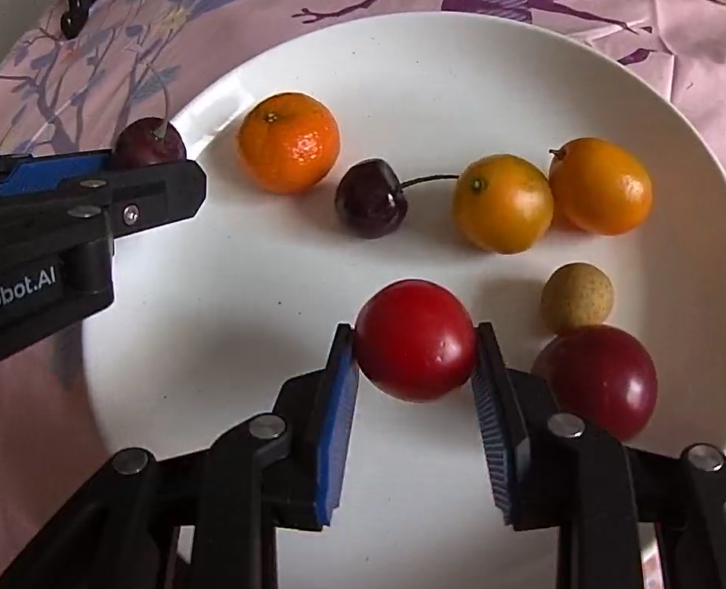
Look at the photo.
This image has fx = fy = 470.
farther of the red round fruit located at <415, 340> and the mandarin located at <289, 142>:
the mandarin
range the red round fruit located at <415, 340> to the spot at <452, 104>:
14.0 cm
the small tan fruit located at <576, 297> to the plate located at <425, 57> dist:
13.9 cm
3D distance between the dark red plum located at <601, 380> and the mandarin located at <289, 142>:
13.9 cm
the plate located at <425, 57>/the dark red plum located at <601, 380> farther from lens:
the plate
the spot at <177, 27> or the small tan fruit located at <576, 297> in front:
the small tan fruit located at <576, 297>
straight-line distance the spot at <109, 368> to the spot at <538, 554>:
15.7 cm
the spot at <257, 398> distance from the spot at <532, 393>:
10.9 cm
